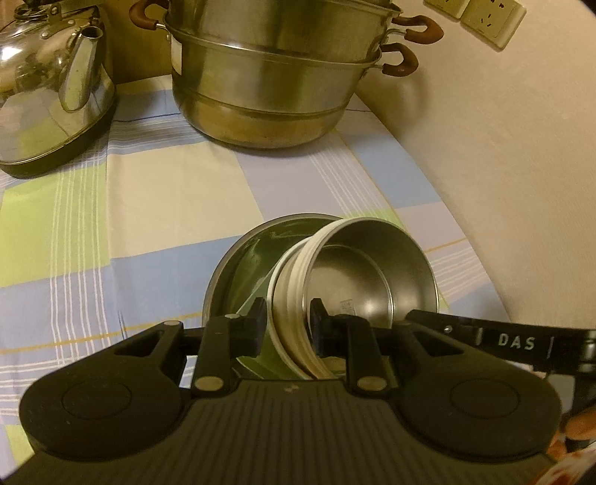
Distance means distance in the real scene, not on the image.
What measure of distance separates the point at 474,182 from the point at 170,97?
1.608 feet

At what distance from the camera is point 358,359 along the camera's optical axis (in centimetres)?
7.2

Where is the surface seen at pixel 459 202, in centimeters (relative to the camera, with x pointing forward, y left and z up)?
(38.7, -27.1, 5.4)

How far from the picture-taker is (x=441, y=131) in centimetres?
38.0

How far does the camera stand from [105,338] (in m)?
0.197

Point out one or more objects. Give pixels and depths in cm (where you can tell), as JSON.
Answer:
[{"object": "steel kettle", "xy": [48, 93]}, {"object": "larger steel bowl", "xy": [238, 276], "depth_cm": 23.0}, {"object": "small steel bowl", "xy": [372, 269], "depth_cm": 19.3}, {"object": "large two-tier steel steamer pot", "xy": [275, 82], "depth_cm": 25.6}, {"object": "cream wall", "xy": [502, 168], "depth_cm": 30.1}]

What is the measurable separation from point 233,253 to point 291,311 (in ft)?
0.375

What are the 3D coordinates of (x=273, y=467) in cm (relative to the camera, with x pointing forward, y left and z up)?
(3.6, 0.3, -4.0)

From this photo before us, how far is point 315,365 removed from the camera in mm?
122

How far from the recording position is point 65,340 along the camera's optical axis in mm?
180

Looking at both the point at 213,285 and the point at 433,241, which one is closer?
the point at 213,285

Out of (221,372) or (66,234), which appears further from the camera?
(66,234)

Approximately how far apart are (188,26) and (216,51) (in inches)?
1.82

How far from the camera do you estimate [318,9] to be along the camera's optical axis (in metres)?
0.191

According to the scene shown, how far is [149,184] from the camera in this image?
0.941 ft

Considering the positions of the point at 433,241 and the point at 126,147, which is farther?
the point at 433,241

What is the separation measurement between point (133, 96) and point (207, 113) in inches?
7.37

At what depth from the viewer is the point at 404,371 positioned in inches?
2.85
